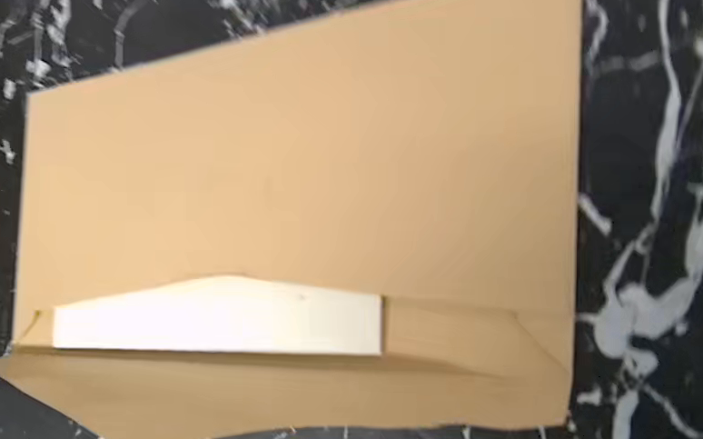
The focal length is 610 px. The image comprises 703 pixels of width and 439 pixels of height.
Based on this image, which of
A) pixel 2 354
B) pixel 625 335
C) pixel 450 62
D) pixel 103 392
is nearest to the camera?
pixel 625 335

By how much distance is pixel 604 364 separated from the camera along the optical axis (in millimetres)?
176

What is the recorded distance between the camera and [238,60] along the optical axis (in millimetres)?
234

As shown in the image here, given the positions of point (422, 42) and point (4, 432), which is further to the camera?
point (4, 432)

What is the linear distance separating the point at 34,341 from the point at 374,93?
6.73 inches

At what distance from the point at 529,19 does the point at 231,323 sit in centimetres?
12.8

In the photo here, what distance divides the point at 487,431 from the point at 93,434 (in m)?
0.15

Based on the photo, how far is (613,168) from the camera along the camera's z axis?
0.610 feet

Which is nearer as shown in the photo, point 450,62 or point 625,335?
point 625,335

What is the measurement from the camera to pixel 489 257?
7.53 inches

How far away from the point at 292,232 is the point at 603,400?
10.6 centimetres

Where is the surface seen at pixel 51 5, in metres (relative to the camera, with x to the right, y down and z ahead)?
(-0.136, -0.088, 0.274)

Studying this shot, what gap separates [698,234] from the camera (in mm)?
176

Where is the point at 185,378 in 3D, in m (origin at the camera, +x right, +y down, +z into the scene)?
(-0.063, 0.056, 0.218)

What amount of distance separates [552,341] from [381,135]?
3.12 inches

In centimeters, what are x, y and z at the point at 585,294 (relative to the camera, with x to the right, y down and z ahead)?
(6.3, 2.1, 18.1)

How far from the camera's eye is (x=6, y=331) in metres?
0.25

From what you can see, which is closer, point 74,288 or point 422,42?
point 422,42

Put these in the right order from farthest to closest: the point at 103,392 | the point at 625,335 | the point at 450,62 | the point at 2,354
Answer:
the point at 2,354 → the point at 103,392 → the point at 450,62 → the point at 625,335

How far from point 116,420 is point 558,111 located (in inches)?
7.16

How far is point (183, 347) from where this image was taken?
0.22 meters

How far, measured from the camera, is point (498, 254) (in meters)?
0.19

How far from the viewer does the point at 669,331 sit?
0.17 meters
